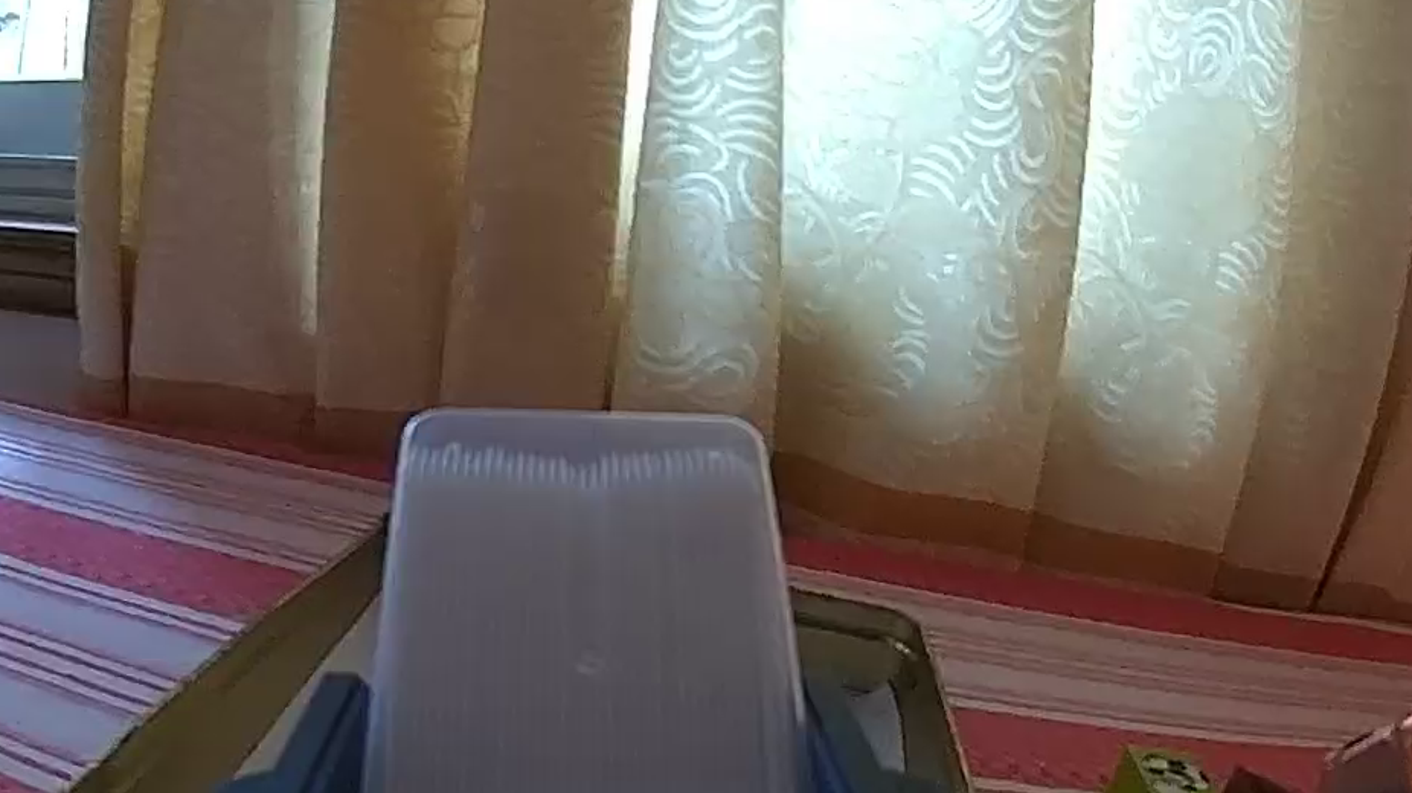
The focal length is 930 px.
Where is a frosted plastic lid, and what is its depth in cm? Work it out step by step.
Position in the image: (589, 712)
Opposite edges: (370, 706), (802, 709)
Size in the image = sqrt((802 - 370)^2 + (709 - 706)^2) = 432 px
Physical size: about 5.1 cm
Depth = focal length * physical size / size in the image = 930 * 5.1 / 432 = 11.0 cm
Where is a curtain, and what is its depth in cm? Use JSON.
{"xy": [909, 26], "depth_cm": 43.1}
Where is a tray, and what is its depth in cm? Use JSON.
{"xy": [886, 636], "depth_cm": 31.1}
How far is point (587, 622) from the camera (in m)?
0.112
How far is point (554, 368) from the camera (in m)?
0.490
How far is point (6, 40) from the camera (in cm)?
64.1
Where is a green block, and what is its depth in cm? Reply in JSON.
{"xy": [1161, 789], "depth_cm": 25.1}
